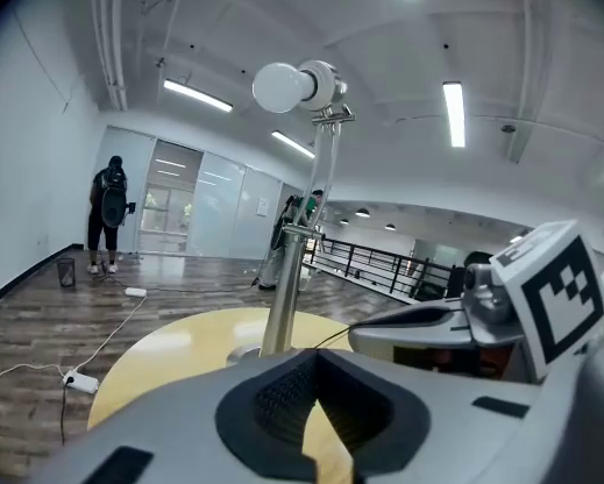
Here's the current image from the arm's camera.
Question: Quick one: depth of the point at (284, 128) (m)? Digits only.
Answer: 4.313

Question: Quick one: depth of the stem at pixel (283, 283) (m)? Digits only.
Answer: 0.221

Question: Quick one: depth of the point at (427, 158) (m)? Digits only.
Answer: 3.223

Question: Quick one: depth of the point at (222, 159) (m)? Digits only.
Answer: 3.950

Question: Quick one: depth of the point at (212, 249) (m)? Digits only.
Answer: 4.082

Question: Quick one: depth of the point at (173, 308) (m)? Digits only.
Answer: 1.516

